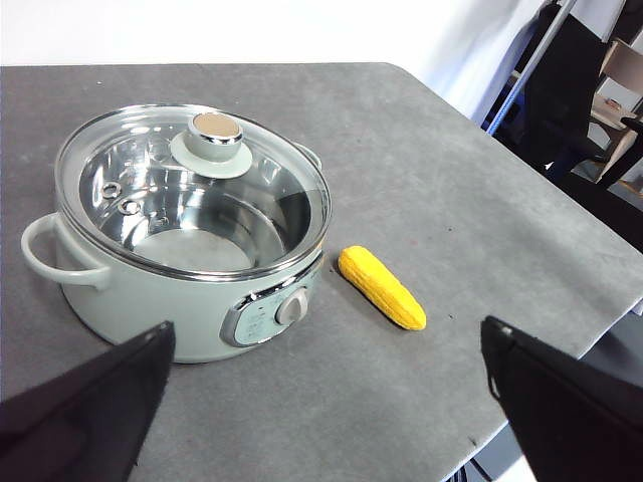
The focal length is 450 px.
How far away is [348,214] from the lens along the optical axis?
0.684 metres

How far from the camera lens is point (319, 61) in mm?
1075

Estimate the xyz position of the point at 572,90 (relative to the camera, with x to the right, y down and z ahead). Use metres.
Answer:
(0.936, -0.581, 1.765)

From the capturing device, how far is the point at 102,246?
1.093ft

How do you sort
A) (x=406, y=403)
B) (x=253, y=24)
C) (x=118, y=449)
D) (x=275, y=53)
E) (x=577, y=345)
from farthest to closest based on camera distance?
(x=275, y=53) → (x=253, y=24) → (x=577, y=345) → (x=406, y=403) → (x=118, y=449)

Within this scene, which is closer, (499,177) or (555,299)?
(555,299)

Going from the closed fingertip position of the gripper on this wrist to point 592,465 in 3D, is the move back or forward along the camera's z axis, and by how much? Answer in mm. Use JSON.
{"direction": "back", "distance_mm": 45}

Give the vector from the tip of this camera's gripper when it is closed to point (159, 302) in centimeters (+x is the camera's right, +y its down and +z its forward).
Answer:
(-12.9, 2.0, 21.7)

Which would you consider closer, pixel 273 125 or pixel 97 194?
pixel 97 194

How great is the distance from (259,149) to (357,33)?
2.339 feet

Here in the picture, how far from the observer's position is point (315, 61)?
1.069 meters

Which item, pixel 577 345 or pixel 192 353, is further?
pixel 577 345

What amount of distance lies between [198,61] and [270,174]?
1.663 ft

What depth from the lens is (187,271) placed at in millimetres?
337

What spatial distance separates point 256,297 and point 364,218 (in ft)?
1.133

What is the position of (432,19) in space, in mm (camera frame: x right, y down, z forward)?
(271, -581, 1198)

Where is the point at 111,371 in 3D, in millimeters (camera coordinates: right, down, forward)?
(-47, 28, 98)

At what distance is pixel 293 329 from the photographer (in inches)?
19.80

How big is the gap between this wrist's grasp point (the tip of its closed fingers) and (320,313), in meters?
0.403

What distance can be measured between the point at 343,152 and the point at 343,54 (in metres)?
0.417

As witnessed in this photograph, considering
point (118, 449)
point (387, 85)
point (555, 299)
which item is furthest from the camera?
point (387, 85)

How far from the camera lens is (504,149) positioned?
1020 millimetres

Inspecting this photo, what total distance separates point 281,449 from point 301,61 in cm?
87.2

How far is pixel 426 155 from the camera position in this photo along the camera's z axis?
895 millimetres

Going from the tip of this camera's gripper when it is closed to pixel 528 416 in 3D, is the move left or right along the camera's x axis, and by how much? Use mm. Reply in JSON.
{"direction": "right", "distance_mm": 47}

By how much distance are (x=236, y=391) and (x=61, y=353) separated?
0.518ft

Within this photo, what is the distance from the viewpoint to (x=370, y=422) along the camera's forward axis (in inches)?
17.76
